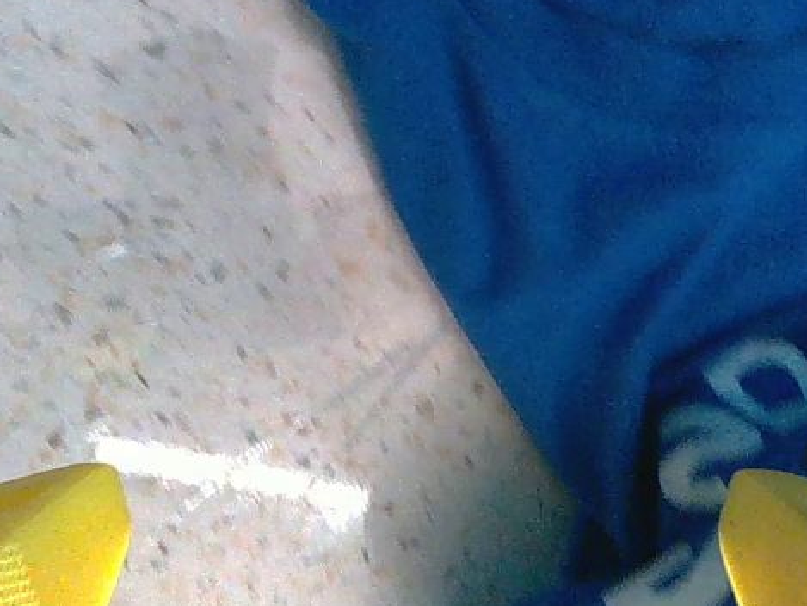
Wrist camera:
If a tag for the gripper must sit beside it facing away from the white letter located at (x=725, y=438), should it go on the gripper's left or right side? Left.
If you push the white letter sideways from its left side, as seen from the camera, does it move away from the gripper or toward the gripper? Away from the gripper.
